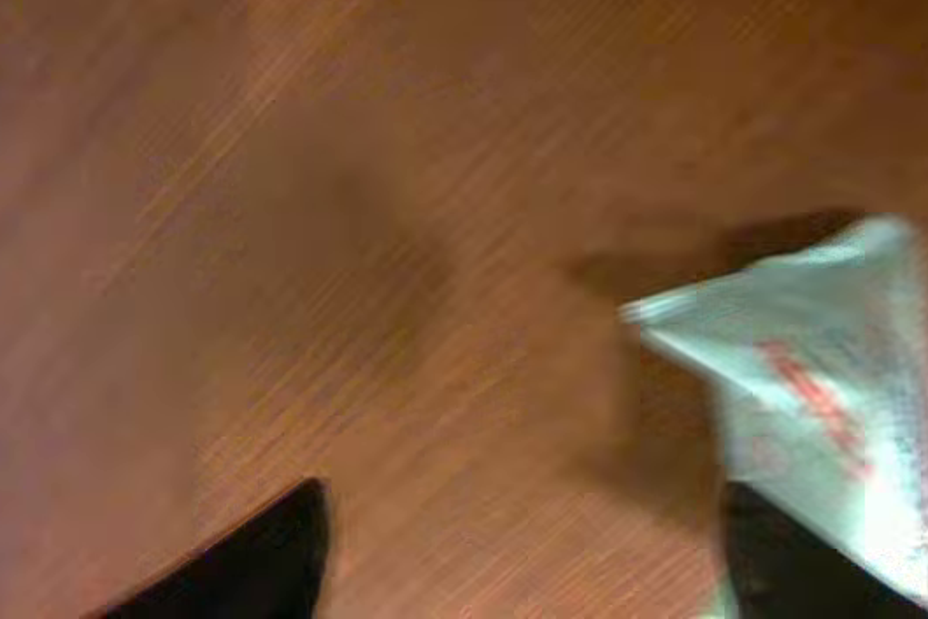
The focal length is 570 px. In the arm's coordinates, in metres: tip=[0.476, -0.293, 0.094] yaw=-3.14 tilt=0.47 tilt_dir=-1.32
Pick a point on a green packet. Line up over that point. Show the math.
Green packet: at (802, 332)
Going straight down, the gripper lands at: (560, 408)
Offset right in the picture ≈ 0.078 m
Offset up in the picture ≈ 0.028 m
Picture right, in the arm's axes = (cos(yaw), sin(yaw)) = (cos(-3.14), sin(-3.14)) = (-1.000, -0.002)
Picture up, in the arm's axes = (-sin(yaw), cos(yaw)) = (0.002, -1.000)
Move = offset right × picture right + offset up × picture up = 0.078 × (-1.000, -0.002) + 0.028 × (0.002, -1.000) = (-0.078, -0.028) m
Target = tip + move = (0.476, -0.293) + (-0.078, -0.028) = (0.398, -0.321) m
Distance to move = √((-0.078)² + (-0.028)²) = 0.083 m
Already lined up (within 0.02 m)? 0.083 ≥ 0.02, so no
